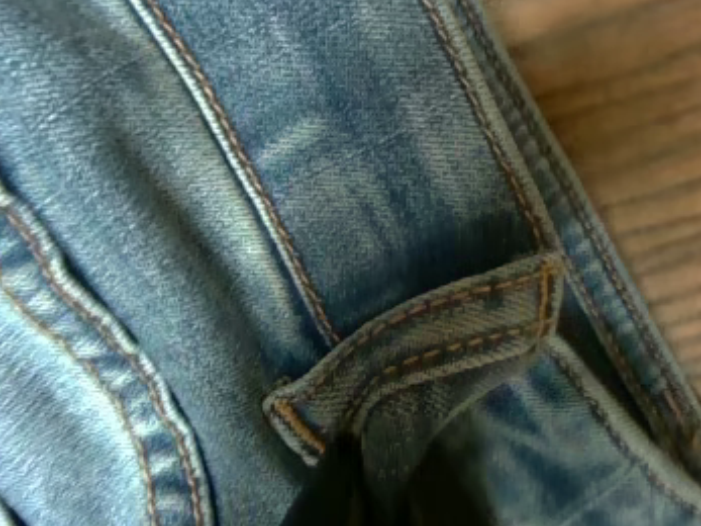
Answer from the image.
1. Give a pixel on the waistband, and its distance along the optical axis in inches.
(552, 274), 4.7 inches
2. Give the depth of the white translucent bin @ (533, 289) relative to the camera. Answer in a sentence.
I can't see the white translucent bin here.
